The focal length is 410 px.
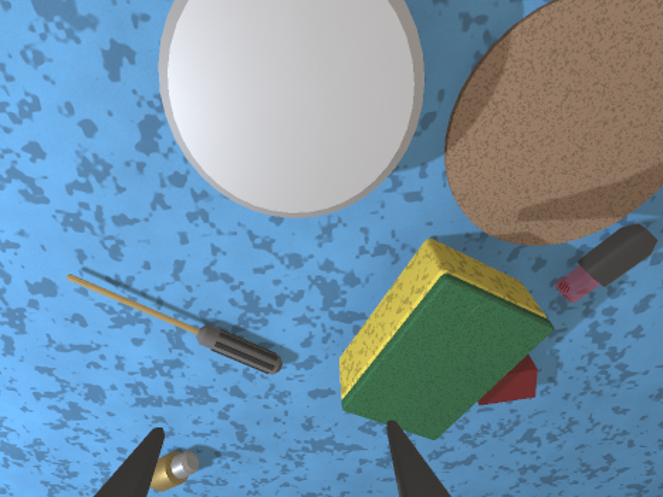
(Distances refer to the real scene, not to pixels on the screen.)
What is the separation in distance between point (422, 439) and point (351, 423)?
53 millimetres

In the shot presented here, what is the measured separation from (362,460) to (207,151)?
24.6cm

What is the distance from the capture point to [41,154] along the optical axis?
0.571 feet

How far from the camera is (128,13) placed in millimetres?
151

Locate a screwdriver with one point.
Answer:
[206,335]

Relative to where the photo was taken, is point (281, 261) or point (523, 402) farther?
point (523, 402)

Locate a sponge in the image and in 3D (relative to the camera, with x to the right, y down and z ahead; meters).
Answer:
[439, 341], at (0.048, 0.042, 0.183)

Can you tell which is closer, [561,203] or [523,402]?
[561,203]

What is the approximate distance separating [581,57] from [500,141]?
38mm

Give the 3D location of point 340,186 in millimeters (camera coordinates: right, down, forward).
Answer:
(3, -21, 148)

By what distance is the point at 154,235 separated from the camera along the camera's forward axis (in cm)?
19.4

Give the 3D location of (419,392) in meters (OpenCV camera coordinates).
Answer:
(0.043, 0.071, 0.199)

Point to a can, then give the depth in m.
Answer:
[291,74], 0.130 m

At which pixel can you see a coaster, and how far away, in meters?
(578, 114), 0.170 meters

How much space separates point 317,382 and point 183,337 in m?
0.08

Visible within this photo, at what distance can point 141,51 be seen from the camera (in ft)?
0.52

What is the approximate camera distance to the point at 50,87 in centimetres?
16.2

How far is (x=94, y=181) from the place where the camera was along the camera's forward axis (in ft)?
0.59

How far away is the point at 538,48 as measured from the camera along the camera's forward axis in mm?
158

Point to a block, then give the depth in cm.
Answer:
(514, 384), 23.3 cm

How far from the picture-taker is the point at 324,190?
0.488ft

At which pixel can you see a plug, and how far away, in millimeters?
(608, 261), 195 millimeters
